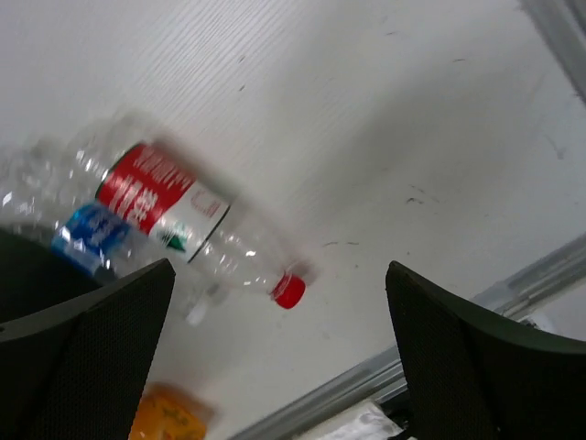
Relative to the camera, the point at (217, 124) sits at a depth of 30.5 cm.
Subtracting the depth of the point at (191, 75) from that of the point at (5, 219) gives 7.4 cm.
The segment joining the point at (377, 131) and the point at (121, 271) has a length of 27.2 cm.
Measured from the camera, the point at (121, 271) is 34.6 cm away.
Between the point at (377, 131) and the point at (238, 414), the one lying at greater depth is the point at (238, 414).
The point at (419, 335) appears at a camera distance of 10.9 cm.
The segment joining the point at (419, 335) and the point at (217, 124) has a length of 25.2 cm.
